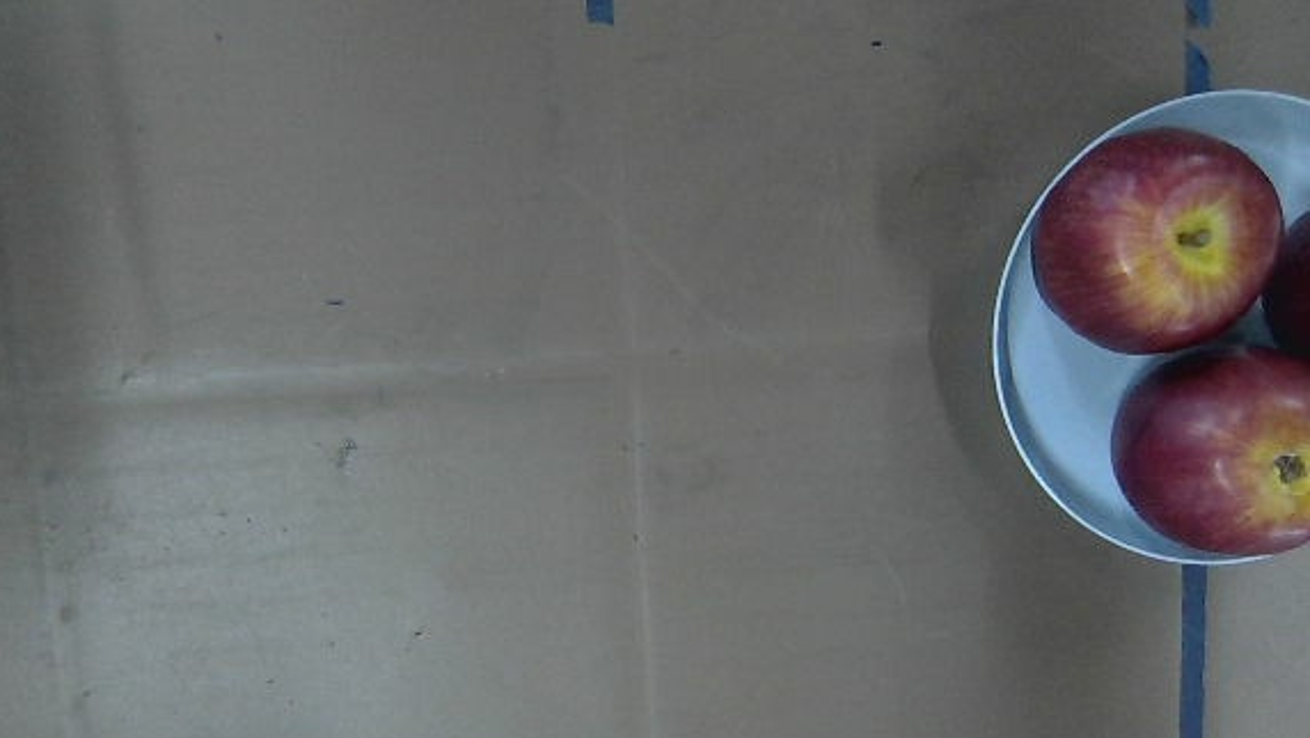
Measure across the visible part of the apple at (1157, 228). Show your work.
Physical span: about 7.6 cm
Endpoints: (1157, 129), (1157, 351)
Span in the image = 351 - 129 = 222 px
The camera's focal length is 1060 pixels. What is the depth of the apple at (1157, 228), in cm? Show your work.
Distance = focal length * physical span / span in the image = 1060 * 7.6 / 222 = 36.3 cm
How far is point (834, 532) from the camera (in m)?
0.445
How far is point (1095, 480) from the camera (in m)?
0.430
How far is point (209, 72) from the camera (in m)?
0.420
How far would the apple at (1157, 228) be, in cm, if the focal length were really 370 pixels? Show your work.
Distance = focal length * physical span / span in the image = 370 * 7.6 / 222 = 12.7 cm
